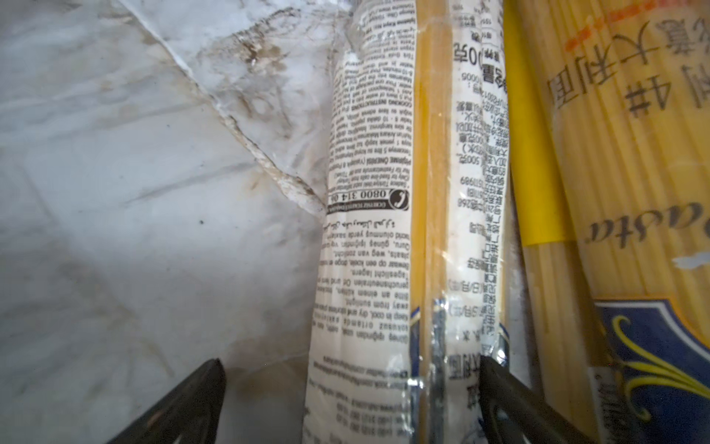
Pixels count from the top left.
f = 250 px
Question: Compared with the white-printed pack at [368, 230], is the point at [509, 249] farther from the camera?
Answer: Yes.

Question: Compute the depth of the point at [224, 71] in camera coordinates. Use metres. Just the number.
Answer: 0.126

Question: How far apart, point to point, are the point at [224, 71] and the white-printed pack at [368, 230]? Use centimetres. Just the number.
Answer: 11.0

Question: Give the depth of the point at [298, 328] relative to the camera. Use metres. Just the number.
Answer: 0.106

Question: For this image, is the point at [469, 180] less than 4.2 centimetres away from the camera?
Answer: No.

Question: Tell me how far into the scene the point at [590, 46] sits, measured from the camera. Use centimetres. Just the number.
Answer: 9.1

